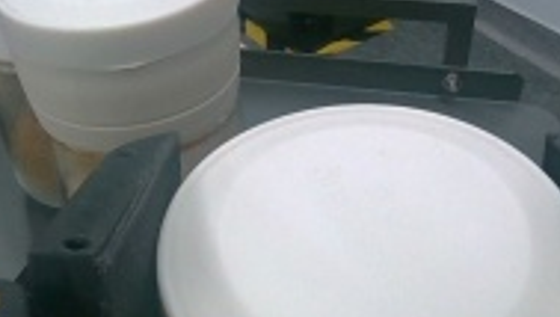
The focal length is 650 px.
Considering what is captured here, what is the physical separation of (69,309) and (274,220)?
27 mm

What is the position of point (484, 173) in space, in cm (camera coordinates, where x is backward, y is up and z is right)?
(-9.0, -0.2, 2.9)

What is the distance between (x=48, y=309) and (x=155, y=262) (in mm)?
17

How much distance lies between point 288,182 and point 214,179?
0.035ft

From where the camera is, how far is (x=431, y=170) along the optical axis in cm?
9.1

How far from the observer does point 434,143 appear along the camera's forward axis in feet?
0.313

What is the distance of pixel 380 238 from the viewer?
0.081 metres

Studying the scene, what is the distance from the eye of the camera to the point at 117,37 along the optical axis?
158 mm

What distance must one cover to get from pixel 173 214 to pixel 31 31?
0.095m

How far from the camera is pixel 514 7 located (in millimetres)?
1660

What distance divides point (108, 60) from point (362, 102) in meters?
0.223

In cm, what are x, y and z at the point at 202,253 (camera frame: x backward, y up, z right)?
(-8.1, -1.2, -1.0)

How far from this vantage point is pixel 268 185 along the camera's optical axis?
0.090 metres

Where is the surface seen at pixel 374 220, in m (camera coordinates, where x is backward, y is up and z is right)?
(-0.084, -0.008, 0.012)

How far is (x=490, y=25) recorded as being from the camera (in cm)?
173.9

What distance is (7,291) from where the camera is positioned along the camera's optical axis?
6.9cm

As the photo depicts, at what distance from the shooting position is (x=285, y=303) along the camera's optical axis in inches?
2.96

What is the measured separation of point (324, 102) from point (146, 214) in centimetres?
28.8
